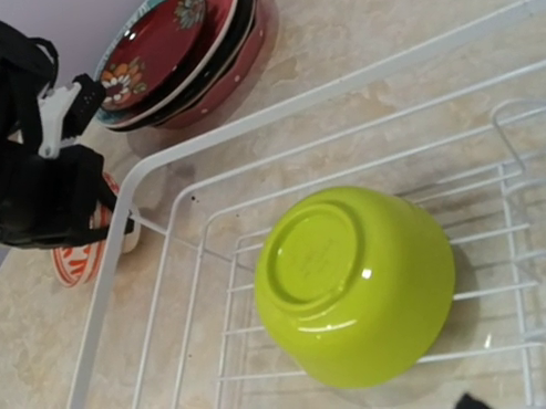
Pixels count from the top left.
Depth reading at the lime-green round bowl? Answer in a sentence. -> The depth is 25.6 centimeters.
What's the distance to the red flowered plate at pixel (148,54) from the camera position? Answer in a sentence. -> That's 60.5 centimeters.
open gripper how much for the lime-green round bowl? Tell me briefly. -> The lime-green round bowl: about 10.1 centimeters.
